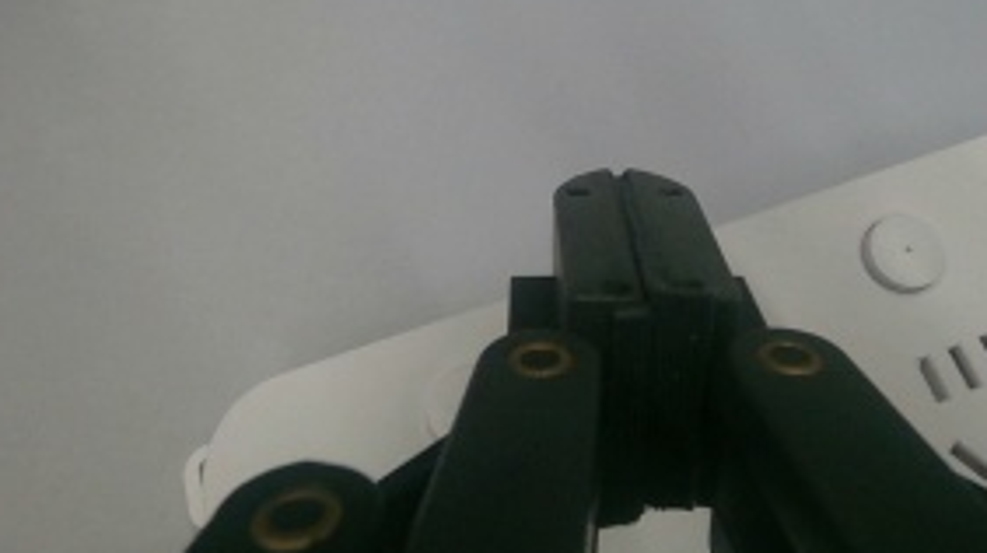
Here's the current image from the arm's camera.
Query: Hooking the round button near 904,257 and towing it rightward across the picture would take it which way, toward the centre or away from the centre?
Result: Away from the centre.
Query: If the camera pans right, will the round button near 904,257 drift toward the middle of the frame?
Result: Yes.
